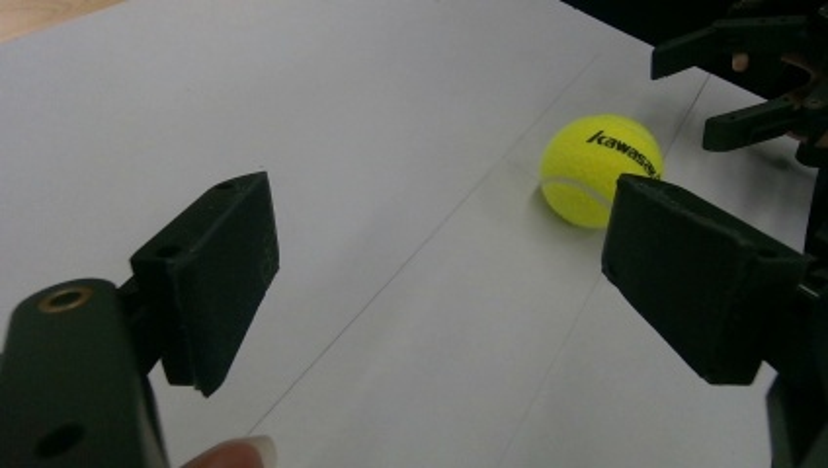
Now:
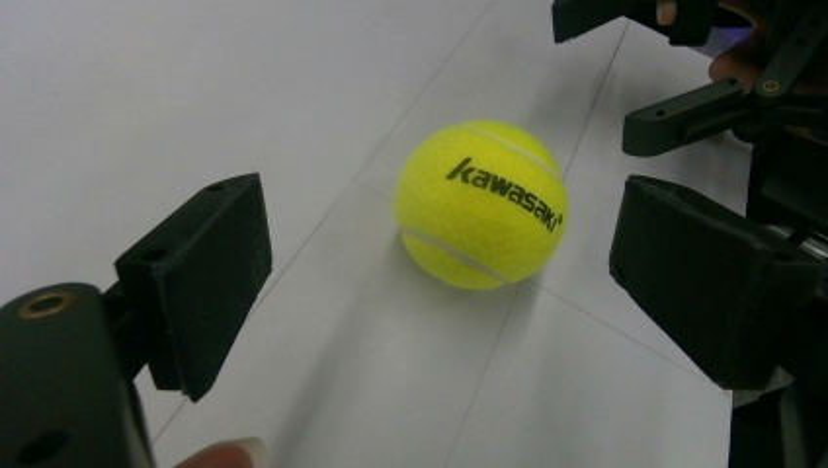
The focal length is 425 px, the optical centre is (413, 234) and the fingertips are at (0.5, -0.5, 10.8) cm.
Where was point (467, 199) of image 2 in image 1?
[600, 154]
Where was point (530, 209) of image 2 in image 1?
[641, 164]
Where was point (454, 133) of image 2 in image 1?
[589, 118]
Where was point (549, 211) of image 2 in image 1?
[653, 169]
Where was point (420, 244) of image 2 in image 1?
[562, 186]
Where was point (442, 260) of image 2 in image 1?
[577, 195]
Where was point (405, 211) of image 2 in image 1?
[554, 165]
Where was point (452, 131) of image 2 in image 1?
[587, 118]
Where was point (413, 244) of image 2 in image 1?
[554, 188]
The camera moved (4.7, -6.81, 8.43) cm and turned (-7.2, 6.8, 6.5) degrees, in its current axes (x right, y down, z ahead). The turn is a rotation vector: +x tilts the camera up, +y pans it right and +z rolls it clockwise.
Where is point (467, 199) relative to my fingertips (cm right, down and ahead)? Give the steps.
Match in image 1: (600, 154)
Lens distortion: small
Without the rotation = (600, 154) rotated by (7.2, -6.8, -6.5) degrees = (535, 84)
Shift in y = 84 - 199 = -115 px
Pixels from centre = 84 - 234 = -150 px
Depth = (focal length * move down - pixels from centre * move ahead) / shift = (425 * (-6.81) - (-150) * 8.43) / (-115) = (-2894.25 - (-1264.5)) / (-115) = -1629.75 / (-115) = 14.2 cm
Right of the camera = (x - centre x) * depth / focal length = (467 - 413) * 14.2 / 425 = 1.8 cm
Down from the camera = (y - centre y) * depth / focal length = (199 - 234) * 14.2 / 425 = -1.2 cm
From the fingertips = (right, down, depth) - fingertips = (1.8, -1.2, 14.2) - (0.5, -0.5, 10.8) = (1.3, -0.7, 3.4) cm
Between the fingers? no
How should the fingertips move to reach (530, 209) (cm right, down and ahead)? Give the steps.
Match in image 1: (641, 164)
Lens distortion: small
Without the rotation = (641, 164) rotated by (7.2, -6.8, -6.5) degrees = (574, 91)
Shift in y = 91 - 209 = -118 px
Pixels from centre = 91 - 234 = -143 px
Depth = (focal length * move down - pixels from centre * move ahead) / shift = (425 * (-6.81) - (-143) * 8.43) / (-118) = (-2894.25 - (-1205.49)) / (-118) = -1688.76 / (-118) = 14.3 cm
Right of the camera = (x - centre x) * depth / focal length = (530 - 413) * 14.3 / 425 = 3.9 cm
Down from the camera = (y - centre y) * depth / focal length = (209 - 234) * 14.3 / 425 = -0.8 cm
From the fingertips = (right, down, depth) - fingertips = (3.9, -0.8, 14.3) - (0.5, -0.5, 10.8) = (3.4, -0.3, 3.5) cm
Between the fingers? no
